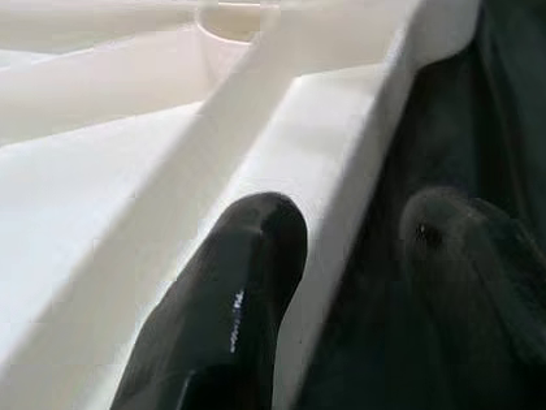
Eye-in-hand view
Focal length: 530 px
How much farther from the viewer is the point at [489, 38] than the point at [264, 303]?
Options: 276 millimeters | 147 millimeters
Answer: 147 millimeters
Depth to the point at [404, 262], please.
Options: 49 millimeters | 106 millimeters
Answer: 106 millimeters
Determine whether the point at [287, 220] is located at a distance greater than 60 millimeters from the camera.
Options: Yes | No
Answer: Yes
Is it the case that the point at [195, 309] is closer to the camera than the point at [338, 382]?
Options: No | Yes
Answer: Yes
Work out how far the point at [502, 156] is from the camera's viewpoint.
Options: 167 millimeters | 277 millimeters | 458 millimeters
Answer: 167 millimeters
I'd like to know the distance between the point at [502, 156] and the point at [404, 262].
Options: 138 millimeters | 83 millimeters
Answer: 83 millimeters
